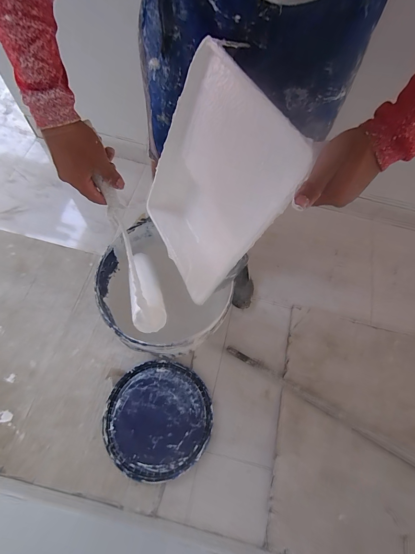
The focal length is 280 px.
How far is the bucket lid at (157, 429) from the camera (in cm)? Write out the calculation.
Endpoints: (156, 360), (156, 483)
True span ≈ 36.2 cm
Span in pixels = 483 − 360 = 123 px
Depth = focal length × true span ÷ span in pixels = 280 × 36.2 ÷ 123 = 82.4 cm
